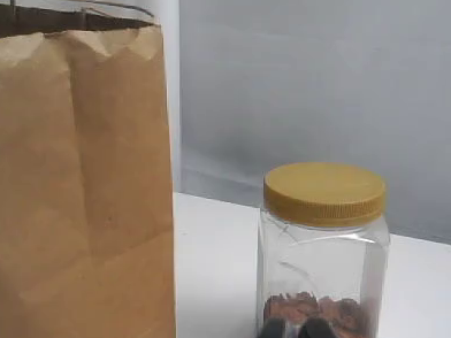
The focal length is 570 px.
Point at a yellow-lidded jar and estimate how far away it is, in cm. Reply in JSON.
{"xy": [322, 266], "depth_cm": 41.2}
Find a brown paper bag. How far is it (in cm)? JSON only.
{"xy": [47, 244], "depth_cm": 31.0}
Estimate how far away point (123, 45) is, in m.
0.322
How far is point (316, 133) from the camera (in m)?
0.882
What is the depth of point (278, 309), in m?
0.428
